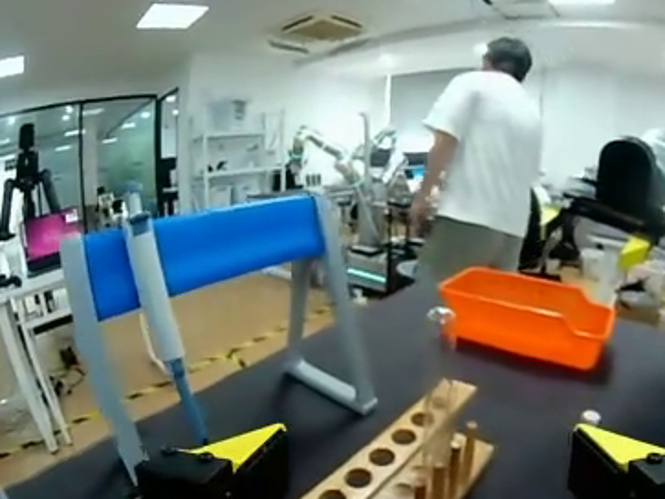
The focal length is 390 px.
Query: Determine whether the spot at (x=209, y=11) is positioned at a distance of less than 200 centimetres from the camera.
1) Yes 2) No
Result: 2) No
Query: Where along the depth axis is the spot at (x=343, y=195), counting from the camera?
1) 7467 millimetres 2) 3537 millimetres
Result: 2) 3537 millimetres
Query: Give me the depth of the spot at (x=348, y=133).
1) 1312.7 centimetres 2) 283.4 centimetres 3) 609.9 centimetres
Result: 3) 609.9 centimetres
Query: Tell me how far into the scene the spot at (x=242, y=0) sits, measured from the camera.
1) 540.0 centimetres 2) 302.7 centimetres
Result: 2) 302.7 centimetres
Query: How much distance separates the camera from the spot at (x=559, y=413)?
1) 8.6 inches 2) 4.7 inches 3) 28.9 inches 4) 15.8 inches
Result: 4) 15.8 inches
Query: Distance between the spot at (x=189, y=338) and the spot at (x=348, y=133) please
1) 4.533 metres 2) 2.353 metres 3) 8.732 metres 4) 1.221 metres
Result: 1) 4.533 metres
